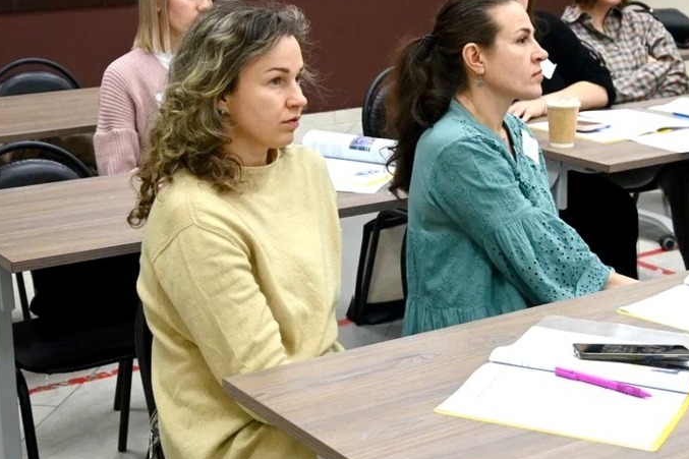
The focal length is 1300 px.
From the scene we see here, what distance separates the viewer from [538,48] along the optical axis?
267cm

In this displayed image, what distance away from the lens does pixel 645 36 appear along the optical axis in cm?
465

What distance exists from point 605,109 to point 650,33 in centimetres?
53

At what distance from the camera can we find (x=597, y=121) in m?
4.05

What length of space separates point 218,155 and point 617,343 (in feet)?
2.42

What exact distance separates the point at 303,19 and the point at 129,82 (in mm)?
1506

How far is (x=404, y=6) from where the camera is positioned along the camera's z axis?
8.06 m

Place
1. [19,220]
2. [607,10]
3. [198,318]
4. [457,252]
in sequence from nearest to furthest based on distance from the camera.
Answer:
1. [198,318]
2. [457,252]
3. [19,220]
4. [607,10]

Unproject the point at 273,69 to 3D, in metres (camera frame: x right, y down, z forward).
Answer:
(-0.12, -0.28, 2.27)

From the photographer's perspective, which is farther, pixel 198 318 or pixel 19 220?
pixel 19 220

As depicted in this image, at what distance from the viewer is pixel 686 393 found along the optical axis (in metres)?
1.91

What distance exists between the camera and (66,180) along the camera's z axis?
352cm

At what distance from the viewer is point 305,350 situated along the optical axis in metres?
2.29

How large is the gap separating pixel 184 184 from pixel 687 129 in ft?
7.26

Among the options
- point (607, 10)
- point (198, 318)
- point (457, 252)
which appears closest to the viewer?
point (198, 318)

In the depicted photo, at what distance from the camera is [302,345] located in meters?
2.29

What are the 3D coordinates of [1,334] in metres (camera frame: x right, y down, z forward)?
(-0.75, 0.23, 2.90)

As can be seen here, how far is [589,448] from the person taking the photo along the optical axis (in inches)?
68.8

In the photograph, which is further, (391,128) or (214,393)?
(391,128)

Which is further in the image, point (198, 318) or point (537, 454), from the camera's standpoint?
point (198, 318)

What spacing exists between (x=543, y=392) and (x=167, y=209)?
69cm

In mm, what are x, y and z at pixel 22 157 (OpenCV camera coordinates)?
(-976, -220, 4002)

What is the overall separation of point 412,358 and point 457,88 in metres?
0.78
